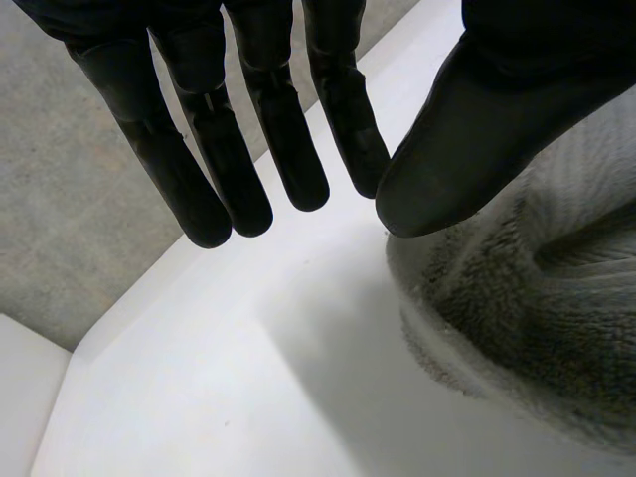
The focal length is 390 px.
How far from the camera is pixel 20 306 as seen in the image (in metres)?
0.551

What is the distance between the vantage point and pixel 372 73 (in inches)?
21.26

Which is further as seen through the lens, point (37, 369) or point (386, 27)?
point (386, 27)

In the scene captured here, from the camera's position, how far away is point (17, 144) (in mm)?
506

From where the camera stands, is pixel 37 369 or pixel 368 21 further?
pixel 368 21

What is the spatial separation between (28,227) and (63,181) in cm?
7.9

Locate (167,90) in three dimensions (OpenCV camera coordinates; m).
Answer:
(-0.218, -0.218, 0.559)

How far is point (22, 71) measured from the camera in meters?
0.490

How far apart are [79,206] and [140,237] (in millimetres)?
91

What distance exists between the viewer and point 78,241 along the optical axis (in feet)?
1.841

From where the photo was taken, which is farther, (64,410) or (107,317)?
(107,317)

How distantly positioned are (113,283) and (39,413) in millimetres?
202

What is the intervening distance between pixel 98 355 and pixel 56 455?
136 mm

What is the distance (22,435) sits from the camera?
15.82 inches

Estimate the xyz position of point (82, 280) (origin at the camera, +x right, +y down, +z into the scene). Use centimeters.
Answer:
(-35.1, 5.8, 57.5)

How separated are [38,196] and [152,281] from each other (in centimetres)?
19.4

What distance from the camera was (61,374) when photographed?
520 millimetres

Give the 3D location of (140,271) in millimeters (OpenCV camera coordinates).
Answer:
(-277, 47, 603)

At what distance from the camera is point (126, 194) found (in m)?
0.571

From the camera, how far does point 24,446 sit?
1.290ft

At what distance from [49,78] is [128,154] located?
129 millimetres
